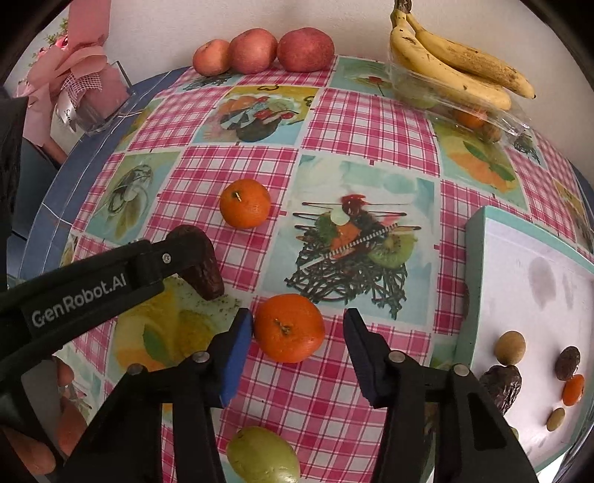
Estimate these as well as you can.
**Question:** checking depth order, point (227, 369) or point (438, 90) nearer the camera? Return JSON.
**Answer:** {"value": "point (227, 369)"}

**Question:** checking depth order, point (276, 298) or point (261, 275) nearer the camera? Return JSON.
**Answer:** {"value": "point (276, 298)"}

**Question:** checking depth order, point (370, 327) or point (306, 226) nearer the camera? Return JSON.
**Answer:** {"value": "point (370, 327)"}

**Question:** Work out how far point (469, 343) is from the camera's viewpoint. Answer in meters. Return JSON.
**Answer:** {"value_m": 0.100}

**Question:** What's the spatial distance between point (306, 226) and point (469, 343), in meters? Return JSON.
**Answer:** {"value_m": 0.137}

